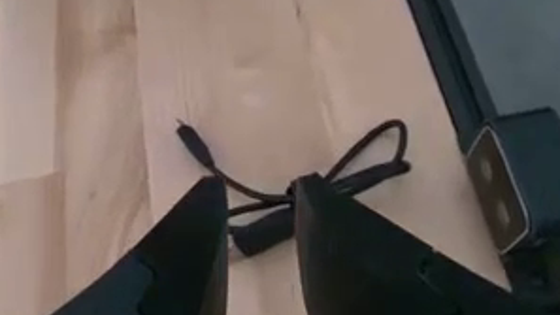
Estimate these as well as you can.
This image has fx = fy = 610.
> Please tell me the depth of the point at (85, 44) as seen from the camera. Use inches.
14 inches.
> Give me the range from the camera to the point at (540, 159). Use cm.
Depth: 23 centimeters.
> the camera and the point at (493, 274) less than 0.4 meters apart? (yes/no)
Yes
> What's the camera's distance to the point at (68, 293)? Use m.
It's roughly 0.29 meters from the lens.
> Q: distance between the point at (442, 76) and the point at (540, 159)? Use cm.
My estimate is 9 centimeters.
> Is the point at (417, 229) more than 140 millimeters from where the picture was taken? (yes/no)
Yes
